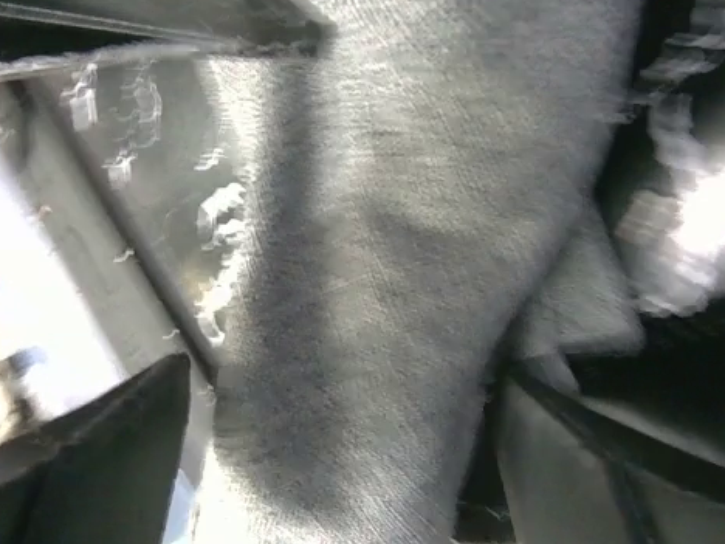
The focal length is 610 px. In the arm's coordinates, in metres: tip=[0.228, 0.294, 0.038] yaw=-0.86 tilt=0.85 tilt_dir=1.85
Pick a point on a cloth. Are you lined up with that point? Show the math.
Cloth: at (420, 158)
Spot straight below the gripper: (335, 372)
Error right in the image ≈ 0.025 m
Error up in the image ≈ 0.061 m
Image right, in the arm's axes = (cos(yaw), sin(yaw)) = (cos(-0.86), sin(-0.86)) = (0.652, -0.758)
Image up, in the arm's axes = (-sin(yaw), cos(yaw)) = (0.758, 0.652)
Move = error right × image right + error up × image up = 0.025 × (0.652, -0.758) + 0.061 × (0.758, 0.652) = (0.063, 0.021) m
Target = tip + move = (0.228, 0.294) + (0.063, 0.021) = (0.291, 0.315) m
Length of the move = √(0.063² + 0.021²) = 0.066 m
Lined up (within 0.02 m)? 0.066 ≥ 0.02, so no
